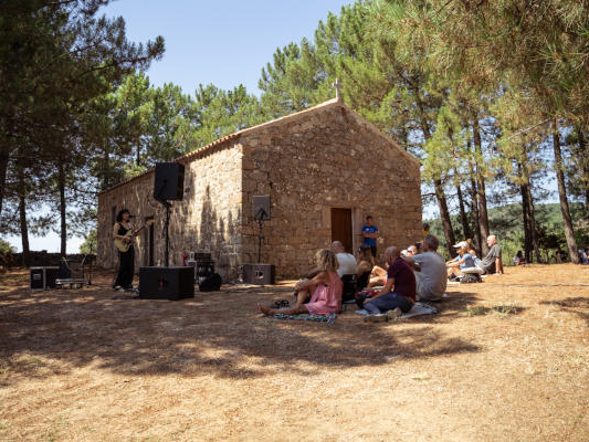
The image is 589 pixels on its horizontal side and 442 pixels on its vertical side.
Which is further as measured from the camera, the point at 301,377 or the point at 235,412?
the point at 301,377

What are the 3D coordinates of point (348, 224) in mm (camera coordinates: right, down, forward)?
(1472, 105, 11664)

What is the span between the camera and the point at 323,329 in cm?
470

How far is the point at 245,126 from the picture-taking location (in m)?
23.2

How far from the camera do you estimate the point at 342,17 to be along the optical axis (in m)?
21.1

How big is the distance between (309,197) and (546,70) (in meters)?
6.85

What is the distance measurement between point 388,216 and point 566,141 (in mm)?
9862

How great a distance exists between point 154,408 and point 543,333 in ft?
11.8

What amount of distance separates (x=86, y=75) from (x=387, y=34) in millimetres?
7183

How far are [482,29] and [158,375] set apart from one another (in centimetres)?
429

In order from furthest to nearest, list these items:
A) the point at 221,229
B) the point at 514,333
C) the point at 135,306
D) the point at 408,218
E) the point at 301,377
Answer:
the point at 408,218 > the point at 221,229 > the point at 135,306 > the point at 514,333 > the point at 301,377

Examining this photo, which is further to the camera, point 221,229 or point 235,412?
point 221,229

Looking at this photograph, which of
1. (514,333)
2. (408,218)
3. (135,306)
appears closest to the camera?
(514,333)

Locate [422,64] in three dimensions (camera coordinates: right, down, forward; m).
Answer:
(1.50, -1.83, 5.02)

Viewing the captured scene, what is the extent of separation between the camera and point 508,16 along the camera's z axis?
4.05 m

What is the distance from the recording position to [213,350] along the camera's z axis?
13.0 feet

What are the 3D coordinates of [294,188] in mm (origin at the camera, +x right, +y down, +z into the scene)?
(-4, -808, 10564)

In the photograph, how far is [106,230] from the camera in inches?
675

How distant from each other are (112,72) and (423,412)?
10.5 meters

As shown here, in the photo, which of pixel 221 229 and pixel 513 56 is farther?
pixel 221 229

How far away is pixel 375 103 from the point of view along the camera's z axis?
17.1m

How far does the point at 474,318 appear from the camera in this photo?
4.78 metres

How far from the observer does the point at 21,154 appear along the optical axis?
1167 cm
